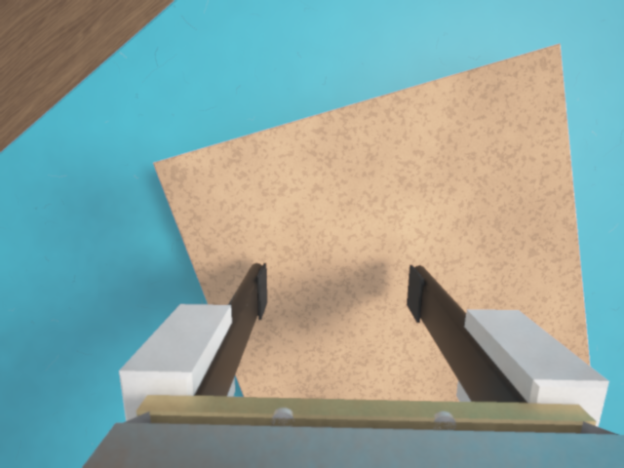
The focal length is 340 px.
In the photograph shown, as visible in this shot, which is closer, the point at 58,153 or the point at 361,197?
the point at 361,197

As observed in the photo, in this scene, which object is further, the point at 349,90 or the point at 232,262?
the point at 349,90

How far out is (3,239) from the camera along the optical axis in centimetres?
22.9

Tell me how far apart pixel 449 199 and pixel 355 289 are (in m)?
0.073

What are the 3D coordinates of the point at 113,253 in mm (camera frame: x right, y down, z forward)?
(-137, 14, 234)

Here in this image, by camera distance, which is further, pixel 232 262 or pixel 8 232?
pixel 8 232

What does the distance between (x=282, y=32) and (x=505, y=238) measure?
0.180m

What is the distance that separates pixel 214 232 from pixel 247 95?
0.092m

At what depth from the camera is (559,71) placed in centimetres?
17.5

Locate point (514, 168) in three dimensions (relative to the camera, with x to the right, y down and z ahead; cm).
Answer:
(11.1, -3.6, 18.6)

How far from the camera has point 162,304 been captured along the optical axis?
24.5cm

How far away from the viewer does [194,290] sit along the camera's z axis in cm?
24.3

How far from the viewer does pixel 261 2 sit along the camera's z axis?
202 mm

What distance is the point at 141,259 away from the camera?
0.775 feet

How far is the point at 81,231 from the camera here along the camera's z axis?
0.230m

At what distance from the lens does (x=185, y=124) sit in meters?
0.216

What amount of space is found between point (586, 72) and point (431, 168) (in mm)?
136
